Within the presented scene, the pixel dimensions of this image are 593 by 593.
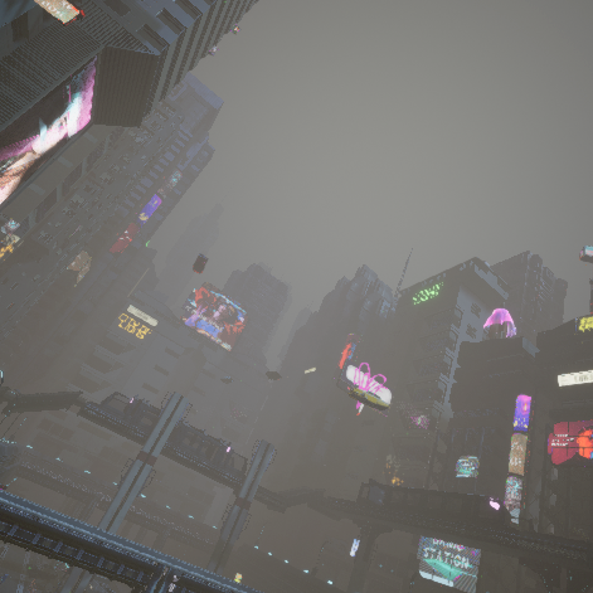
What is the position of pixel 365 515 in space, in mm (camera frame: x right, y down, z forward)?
(9382, 29623, 51824)

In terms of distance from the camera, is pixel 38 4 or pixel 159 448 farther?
pixel 159 448

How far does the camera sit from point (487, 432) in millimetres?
55354

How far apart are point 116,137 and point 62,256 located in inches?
884

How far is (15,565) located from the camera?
56.8 metres

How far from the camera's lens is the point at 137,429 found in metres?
49.8

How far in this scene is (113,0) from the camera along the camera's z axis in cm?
3520

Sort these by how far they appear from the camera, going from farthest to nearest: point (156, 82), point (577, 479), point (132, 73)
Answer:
point (577, 479) → point (156, 82) → point (132, 73)

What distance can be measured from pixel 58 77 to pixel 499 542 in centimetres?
5328

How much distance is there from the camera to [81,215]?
74.3 meters

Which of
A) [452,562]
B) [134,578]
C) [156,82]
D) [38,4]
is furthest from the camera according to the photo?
[452,562]

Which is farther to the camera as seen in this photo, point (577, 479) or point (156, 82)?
point (577, 479)

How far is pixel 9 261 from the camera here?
71.7m

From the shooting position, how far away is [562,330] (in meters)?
55.8

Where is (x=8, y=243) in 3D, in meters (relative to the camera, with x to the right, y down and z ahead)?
(-38.69, -6.73, 55.91)

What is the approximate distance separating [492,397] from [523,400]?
4.40 meters

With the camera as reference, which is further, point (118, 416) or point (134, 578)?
point (118, 416)

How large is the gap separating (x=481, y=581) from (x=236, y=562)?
143 feet

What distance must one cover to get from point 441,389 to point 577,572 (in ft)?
151

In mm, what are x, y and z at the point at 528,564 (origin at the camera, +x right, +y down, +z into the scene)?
(21587, 25075, 35219)

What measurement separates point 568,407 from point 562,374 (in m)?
4.78

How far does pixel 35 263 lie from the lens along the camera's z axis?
2753 inches

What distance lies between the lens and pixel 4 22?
24.7 metres
